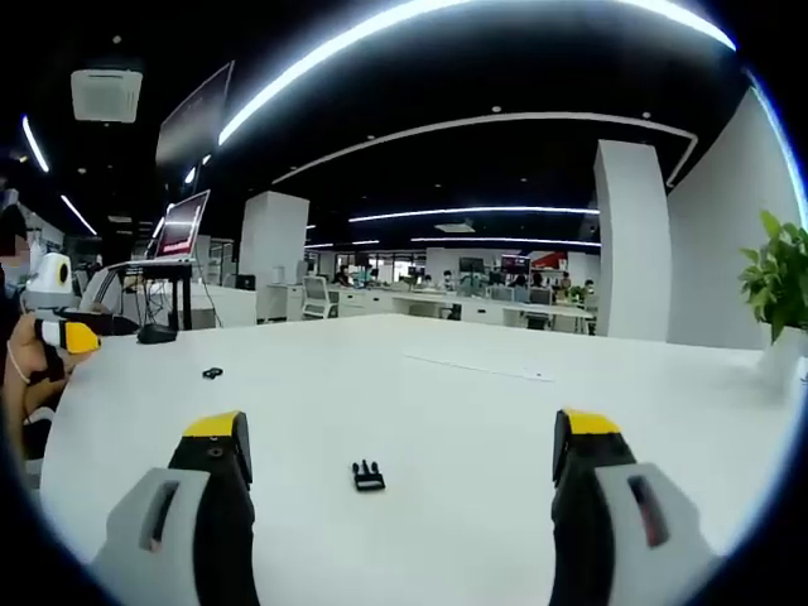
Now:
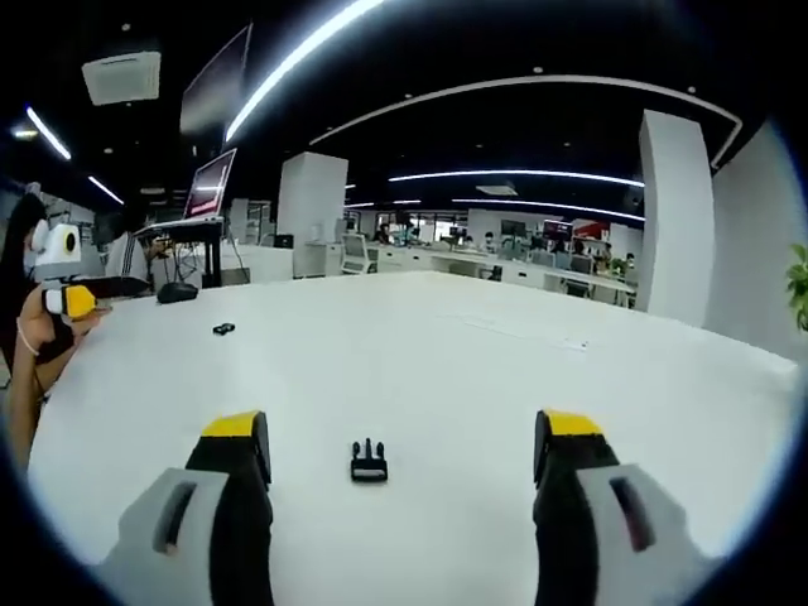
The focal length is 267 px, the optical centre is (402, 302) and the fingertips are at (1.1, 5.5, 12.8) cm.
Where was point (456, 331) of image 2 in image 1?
[423, 370]
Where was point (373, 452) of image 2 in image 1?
[369, 469]
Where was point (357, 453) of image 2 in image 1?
[357, 471]
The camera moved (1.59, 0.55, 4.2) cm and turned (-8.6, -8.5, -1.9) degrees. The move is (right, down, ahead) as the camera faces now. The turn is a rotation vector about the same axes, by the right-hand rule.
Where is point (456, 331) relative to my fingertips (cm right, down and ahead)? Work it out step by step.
In image 1: (423, 370)
Lens distortion: small
With the camera's turn undone = (423, 370) rotated by (8.6, 8.5, 1.9) degrees = (461, 331)
Parallax in x = 461 - 456 = 5 px, too small to triangulate
Estimated depth: about 37.0 cm
Right of the camera = (x - centre x) * depth / focal length = (456 - 402) * 37.0 / 267 = 7.5 cm
Down from the camera = (y - centre y) * depth / focal length = (331 - 302) * 37.0 / 267 = 4.0 cm
Offset = (right, down, depth) - fingertips = (7.5, 4.0, 37.0) - (1.1, 5.5, 12.8) = (6.4, -1.5, 24.2) cm
Between the fingers? no
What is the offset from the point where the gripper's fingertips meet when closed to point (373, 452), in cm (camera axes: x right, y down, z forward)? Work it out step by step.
In image 1: (369, 469)
Lens distortion: too large to triangulate
Estimated depth: about 14.1 cm
Right of the camera: about -1.8 cm
Down from the camera: about 9.0 cm
Offset = (right, down, depth) - fingertips = (-1.8, 9.0, 14.1) - (1.1, 5.5, 12.8) = (-2.9, 3.5, 1.3) cm
Between the fingers? no
